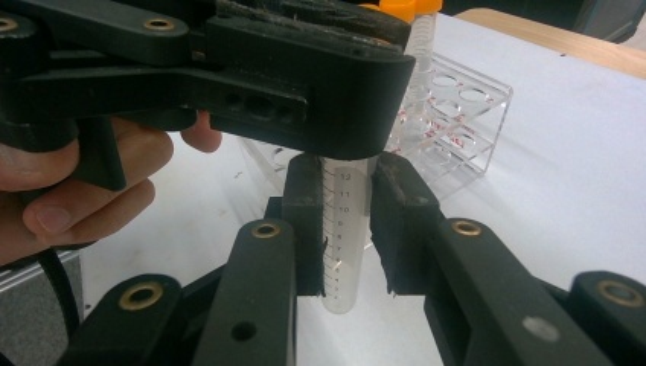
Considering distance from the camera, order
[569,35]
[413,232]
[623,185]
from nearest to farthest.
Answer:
[413,232] < [623,185] < [569,35]

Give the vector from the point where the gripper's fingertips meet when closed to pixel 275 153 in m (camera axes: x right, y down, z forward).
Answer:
(-0.036, -0.023, 0.077)

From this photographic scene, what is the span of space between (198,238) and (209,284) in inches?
7.15

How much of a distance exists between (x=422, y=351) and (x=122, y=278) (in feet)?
0.64

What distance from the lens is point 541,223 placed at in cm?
21.6

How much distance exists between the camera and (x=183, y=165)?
0.29 m

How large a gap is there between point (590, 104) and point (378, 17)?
30.9 cm

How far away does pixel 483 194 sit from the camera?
23.7cm

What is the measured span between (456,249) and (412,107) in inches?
6.14

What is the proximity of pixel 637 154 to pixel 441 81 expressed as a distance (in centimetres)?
16.6

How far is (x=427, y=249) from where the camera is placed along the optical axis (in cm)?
7.7

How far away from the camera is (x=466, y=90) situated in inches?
8.24

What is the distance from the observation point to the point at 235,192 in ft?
0.87

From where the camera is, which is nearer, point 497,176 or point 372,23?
point 372,23

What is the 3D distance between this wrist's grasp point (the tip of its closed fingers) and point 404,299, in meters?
0.11

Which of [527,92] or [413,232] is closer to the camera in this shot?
[413,232]

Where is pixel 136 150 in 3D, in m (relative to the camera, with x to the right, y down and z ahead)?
(-0.071, -0.012, 0.126)

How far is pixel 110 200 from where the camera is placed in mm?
129

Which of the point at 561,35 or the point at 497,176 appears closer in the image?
the point at 497,176

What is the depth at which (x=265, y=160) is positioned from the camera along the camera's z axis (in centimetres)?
18.4

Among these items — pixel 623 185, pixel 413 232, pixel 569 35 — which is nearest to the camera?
pixel 413 232

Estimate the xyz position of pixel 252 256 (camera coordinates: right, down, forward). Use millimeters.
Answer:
(-13, 14, 63)

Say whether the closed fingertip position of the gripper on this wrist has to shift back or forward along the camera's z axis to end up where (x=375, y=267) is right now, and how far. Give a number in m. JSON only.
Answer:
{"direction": "forward", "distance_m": 0.094}

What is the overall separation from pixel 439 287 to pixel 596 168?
0.25 metres

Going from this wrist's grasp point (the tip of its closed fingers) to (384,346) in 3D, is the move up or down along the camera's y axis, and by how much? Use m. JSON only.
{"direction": "down", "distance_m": 0.080}

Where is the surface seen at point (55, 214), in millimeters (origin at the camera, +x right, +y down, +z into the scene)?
(-91, 11, 111)

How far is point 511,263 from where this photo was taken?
0.06 meters
